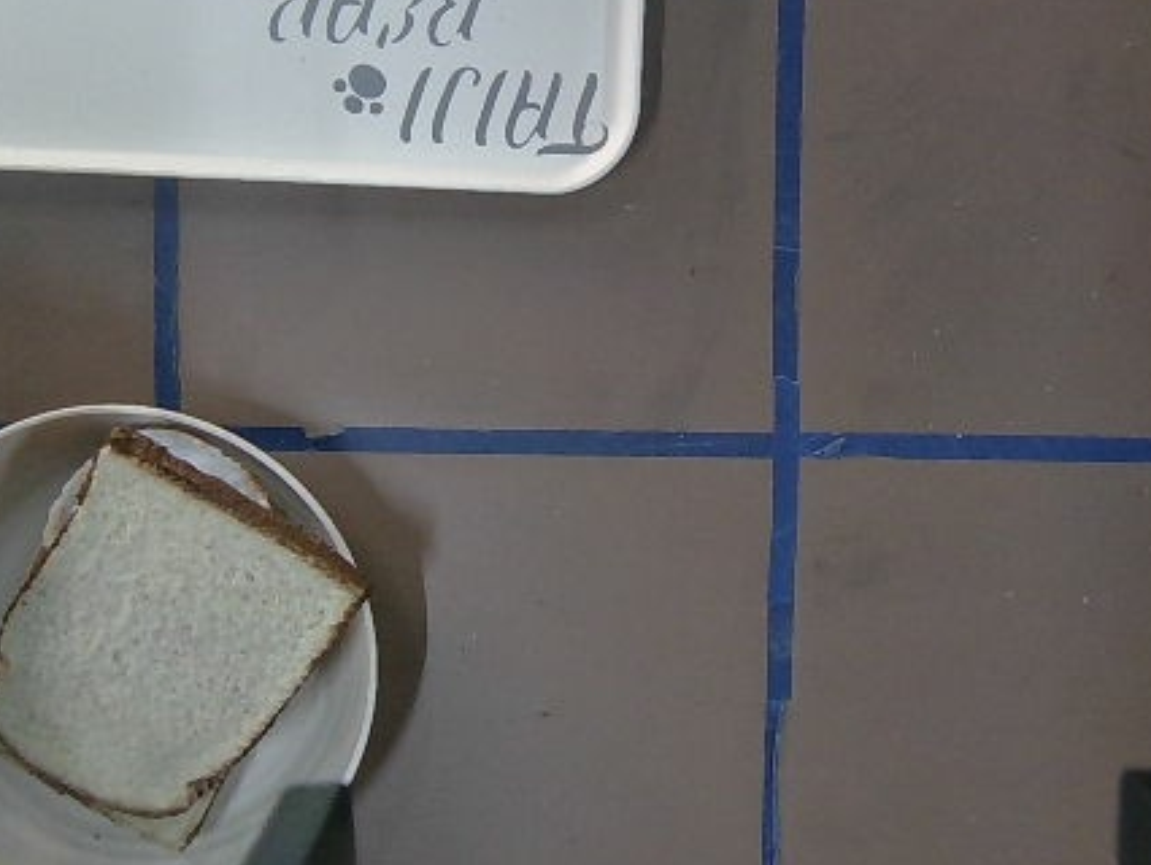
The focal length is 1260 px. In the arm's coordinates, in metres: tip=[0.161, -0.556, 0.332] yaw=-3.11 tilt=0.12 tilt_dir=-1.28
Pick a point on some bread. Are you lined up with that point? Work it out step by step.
Bread: at (176, 609)
Where the gripper would land: (696, 503)
Error right in the image: about -0.191 m
Error up in the image: about -0.031 m
Image right, in the arm's axes = (cos(yaw), sin(yaw)) = (cos(-3.11), sin(-3.11)) = (-1.000, -0.032)
Image up, in the arm's axes = (-sin(yaw), cos(yaw)) = (0.032, -1.000)
Move = error right * image right + error up * image up = -0.191 * (-1.000, -0.032) + (-0.031) * (0.032, -1.000) = (0.190, 0.037) m
Goal = tip + move = (0.161, -0.556) + (0.190, 0.037) = (0.351, -0.519) m
Distance to move = sqrt(0.190^2 + 0.037^2) = 0.194 m
Lined up (within 0.02 m)? 0.194 >= 0.02, so no
